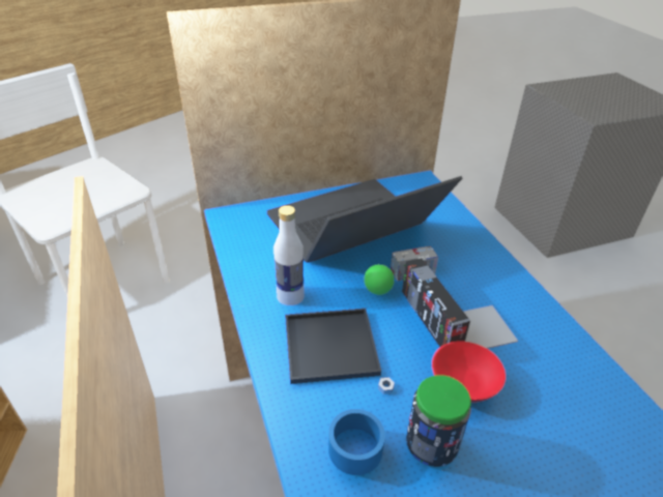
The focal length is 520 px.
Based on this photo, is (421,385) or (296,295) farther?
(296,295)

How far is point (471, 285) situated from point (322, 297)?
0.34 m

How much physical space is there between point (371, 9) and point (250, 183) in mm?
532

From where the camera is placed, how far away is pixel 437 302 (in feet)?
3.37

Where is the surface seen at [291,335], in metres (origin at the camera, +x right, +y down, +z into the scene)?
(-0.081, 0.179, 1.071)

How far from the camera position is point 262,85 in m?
1.27

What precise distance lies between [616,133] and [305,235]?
1.51 metres

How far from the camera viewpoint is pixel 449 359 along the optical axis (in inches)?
39.88

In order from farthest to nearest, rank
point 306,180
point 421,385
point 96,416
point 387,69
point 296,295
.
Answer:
1. point 306,180
2. point 387,69
3. point 296,295
4. point 96,416
5. point 421,385

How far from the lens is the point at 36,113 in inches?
77.00

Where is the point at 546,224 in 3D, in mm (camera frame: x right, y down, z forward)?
(990, -112, 2417)

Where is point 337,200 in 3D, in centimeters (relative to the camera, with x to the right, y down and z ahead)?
(1.6, -13.3, 144.7)

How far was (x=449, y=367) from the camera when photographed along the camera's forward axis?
3.312ft

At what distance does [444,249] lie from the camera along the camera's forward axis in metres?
1.31

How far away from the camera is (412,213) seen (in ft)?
4.18

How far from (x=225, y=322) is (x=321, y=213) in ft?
1.81

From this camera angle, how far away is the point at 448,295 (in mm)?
1045

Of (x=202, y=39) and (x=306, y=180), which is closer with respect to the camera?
(x=202, y=39)

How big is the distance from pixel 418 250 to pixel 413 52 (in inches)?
20.68

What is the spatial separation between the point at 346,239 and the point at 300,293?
7.06 inches

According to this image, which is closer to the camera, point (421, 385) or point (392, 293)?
point (421, 385)

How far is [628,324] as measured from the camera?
7.026 feet

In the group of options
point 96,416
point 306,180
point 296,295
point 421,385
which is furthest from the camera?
point 306,180
